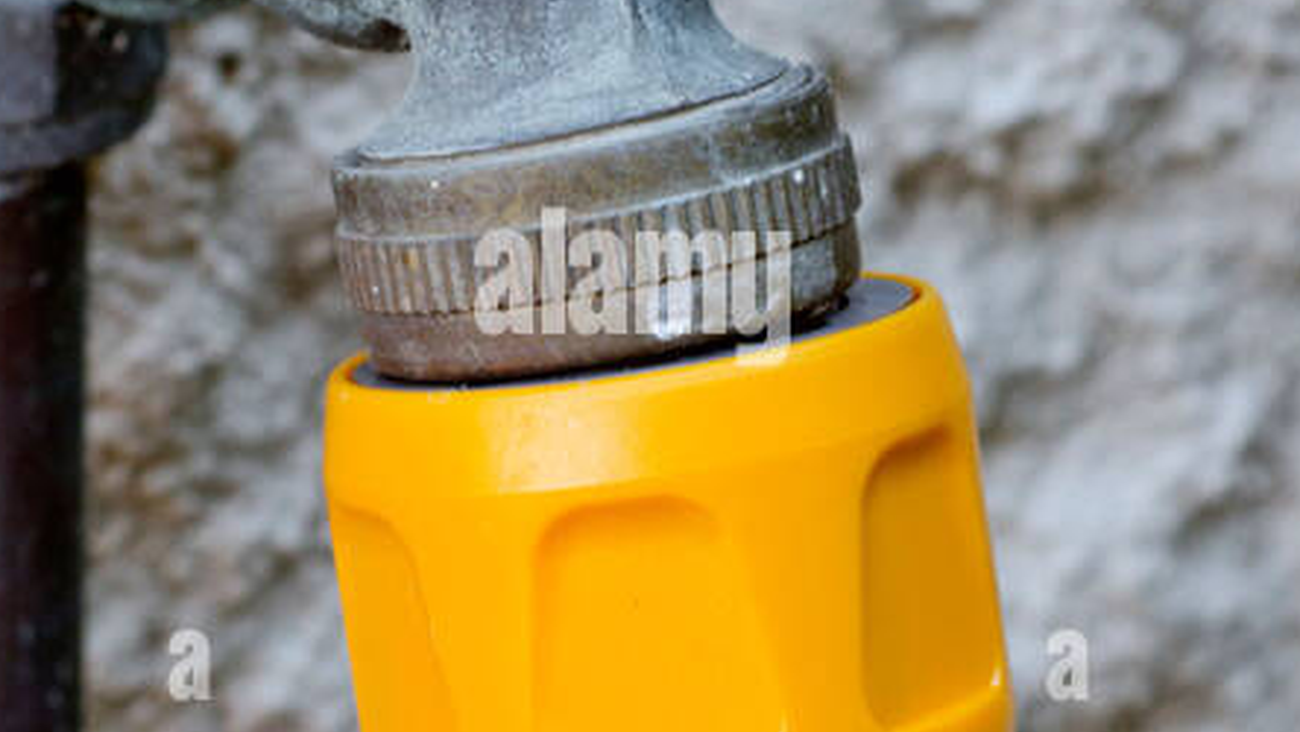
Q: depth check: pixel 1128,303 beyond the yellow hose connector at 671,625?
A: Yes.
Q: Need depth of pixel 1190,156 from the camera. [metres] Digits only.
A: 0.49
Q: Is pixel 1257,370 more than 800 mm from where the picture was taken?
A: No.
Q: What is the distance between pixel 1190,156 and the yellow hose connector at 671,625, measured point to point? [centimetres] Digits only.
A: 15
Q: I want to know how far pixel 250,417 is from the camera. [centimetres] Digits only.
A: 46
